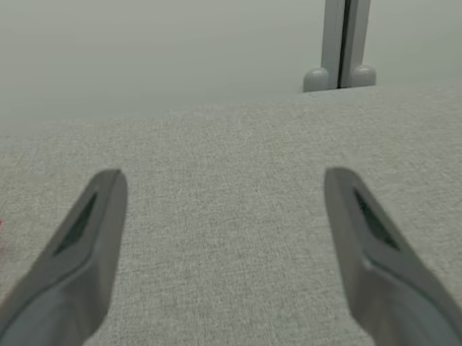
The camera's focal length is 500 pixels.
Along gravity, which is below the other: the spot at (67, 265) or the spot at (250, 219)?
The spot at (250, 219).
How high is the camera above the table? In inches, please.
7.4 inches.
